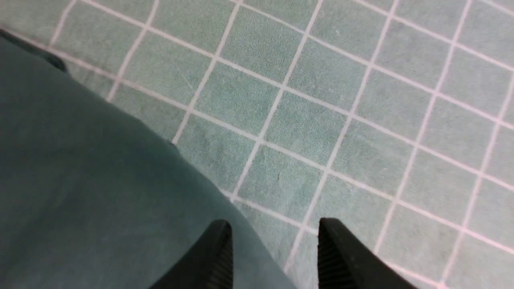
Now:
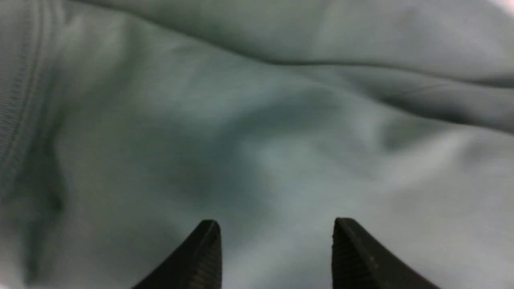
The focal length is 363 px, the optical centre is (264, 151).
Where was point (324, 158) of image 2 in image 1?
out of view
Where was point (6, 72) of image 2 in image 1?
out of view
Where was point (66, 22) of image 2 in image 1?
out of view
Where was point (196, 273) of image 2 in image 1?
on the gripper
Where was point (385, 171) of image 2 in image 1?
out of view
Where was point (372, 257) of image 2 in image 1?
on the gripper
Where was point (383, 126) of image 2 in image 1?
out of view
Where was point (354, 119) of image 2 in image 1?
out of view
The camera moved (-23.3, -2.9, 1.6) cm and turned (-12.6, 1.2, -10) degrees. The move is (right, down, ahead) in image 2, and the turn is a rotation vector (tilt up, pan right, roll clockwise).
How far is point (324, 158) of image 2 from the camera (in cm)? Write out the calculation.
In image 1: out of view, so can't triangulate
Depth: about 18.0 cm
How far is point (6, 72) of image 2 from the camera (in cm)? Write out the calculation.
In image 1: out of view, so can't triangulate
Depth: about 17.4 cm
